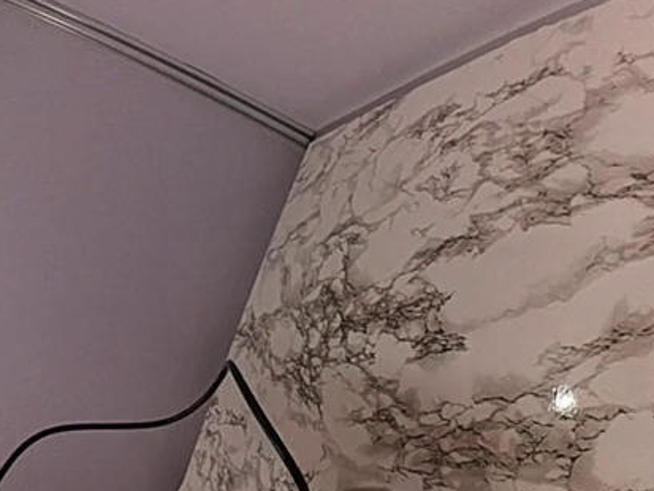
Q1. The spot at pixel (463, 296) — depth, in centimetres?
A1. 42.6 cm

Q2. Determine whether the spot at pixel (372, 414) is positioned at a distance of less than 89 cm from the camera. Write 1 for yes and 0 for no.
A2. 1

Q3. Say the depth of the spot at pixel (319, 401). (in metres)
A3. 0.551 m

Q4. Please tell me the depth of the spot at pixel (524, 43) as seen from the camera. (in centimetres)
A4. 49.8 cm

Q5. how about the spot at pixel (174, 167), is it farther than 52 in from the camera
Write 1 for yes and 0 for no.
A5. 0

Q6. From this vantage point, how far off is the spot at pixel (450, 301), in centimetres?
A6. 43.9 cm

